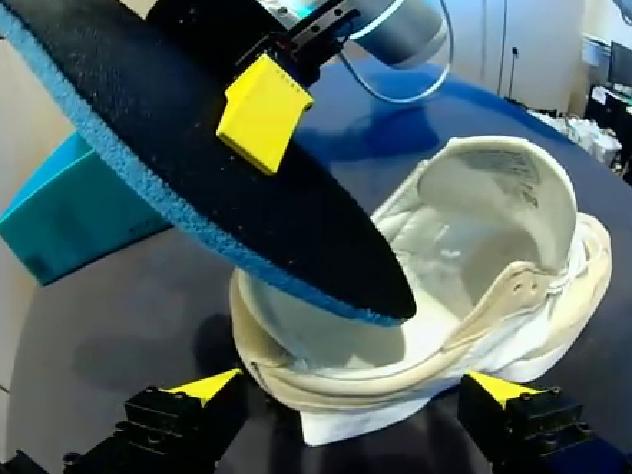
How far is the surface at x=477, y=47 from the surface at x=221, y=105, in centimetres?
I get 248.9 cm.

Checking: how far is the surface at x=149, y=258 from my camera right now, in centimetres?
The camera is 32.8 cm from the surface at x=149, y=258.

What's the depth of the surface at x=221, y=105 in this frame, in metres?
Roughly 0.085 m.

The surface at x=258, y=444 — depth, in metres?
That's 0.166 m.

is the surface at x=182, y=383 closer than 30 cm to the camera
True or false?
True

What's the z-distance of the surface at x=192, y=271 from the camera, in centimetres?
About 29.5 cm from the camera.

